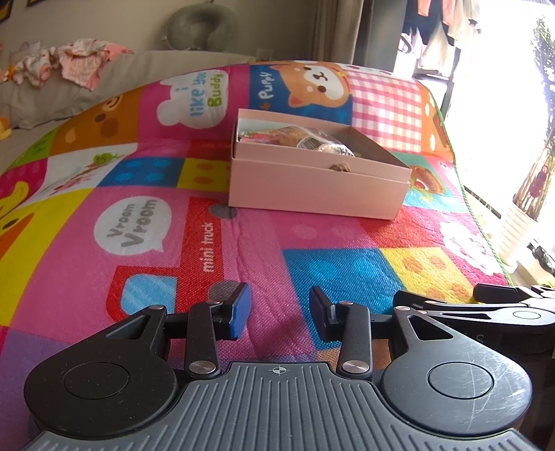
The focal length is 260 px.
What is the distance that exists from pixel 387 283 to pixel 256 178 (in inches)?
5.92

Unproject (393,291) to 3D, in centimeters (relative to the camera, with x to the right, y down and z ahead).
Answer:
(9.3, 5.1, 19.3)

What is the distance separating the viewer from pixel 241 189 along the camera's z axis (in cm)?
24.1

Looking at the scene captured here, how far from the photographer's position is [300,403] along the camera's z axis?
0.159 ft

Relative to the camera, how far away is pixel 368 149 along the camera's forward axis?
34.9cm

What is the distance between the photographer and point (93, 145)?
354mm

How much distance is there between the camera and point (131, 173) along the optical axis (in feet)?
0.890

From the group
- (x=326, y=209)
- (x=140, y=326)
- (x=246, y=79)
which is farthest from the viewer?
(x=246, y=79)

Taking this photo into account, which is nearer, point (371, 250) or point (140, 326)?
point (140, 326)

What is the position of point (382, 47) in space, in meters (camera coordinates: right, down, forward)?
(0.437, -0.770, 0.834)

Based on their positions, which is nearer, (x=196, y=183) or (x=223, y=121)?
(x=196, y=183)

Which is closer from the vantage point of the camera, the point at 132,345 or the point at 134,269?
the point at 132,345

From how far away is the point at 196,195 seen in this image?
0.255m

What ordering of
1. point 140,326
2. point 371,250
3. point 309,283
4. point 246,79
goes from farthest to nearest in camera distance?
point 246,79
point 371,250
point 309,283
point 140,326

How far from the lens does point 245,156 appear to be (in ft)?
0.740

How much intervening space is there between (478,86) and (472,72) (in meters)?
0.290

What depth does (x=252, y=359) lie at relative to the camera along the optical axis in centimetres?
12.6

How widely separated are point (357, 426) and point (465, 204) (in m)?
0.522

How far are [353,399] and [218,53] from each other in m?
1.164

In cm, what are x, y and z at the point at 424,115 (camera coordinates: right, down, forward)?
(34.4, -27.1, 50.0)

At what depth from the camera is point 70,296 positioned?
0.123 metres

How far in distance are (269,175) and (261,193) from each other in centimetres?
2.0

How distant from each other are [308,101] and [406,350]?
460 mm
